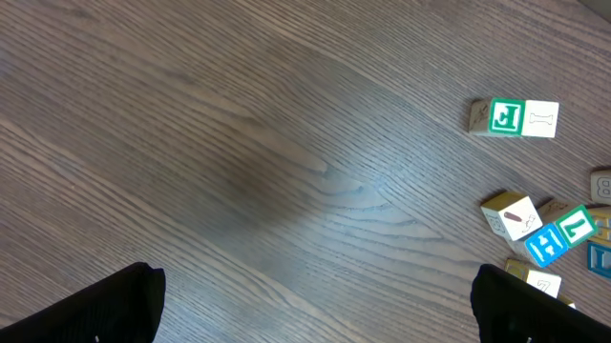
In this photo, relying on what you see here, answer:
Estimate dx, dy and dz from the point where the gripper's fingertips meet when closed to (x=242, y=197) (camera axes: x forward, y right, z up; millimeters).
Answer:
(201, -61, 10)

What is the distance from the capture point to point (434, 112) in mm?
295

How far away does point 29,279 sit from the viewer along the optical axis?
0.297m

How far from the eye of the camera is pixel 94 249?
296 mm

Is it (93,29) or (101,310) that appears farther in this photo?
(93,29)

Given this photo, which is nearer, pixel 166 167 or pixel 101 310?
pixel 101 310

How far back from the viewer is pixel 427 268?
304mm

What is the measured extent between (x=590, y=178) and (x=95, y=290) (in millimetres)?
400

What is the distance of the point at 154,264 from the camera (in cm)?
29.8

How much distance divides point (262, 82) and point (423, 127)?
6.26 inches

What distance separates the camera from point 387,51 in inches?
11.47

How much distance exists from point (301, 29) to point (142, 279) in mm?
262

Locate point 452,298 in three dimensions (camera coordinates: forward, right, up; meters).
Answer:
(0.307, 0.145, -0.126)

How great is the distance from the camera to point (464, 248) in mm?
304

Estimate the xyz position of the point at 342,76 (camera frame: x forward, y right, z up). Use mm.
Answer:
(292, 33, 90)

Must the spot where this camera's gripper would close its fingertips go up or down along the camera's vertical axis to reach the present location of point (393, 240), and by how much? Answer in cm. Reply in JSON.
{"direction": "down", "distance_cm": 3.3}

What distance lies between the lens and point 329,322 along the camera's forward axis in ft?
1.002

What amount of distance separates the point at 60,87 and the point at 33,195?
0.106m

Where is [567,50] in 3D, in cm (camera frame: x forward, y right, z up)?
(29.5, 25.1, 11.7)

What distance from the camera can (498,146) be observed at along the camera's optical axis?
298 millimetres

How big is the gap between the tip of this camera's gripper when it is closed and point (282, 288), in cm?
22.3

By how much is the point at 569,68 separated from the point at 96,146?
0.458 m

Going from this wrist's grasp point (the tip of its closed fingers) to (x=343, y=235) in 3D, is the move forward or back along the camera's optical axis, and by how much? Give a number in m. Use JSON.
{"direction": "forward", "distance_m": 0.205}

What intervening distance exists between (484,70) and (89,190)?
0.394 metres
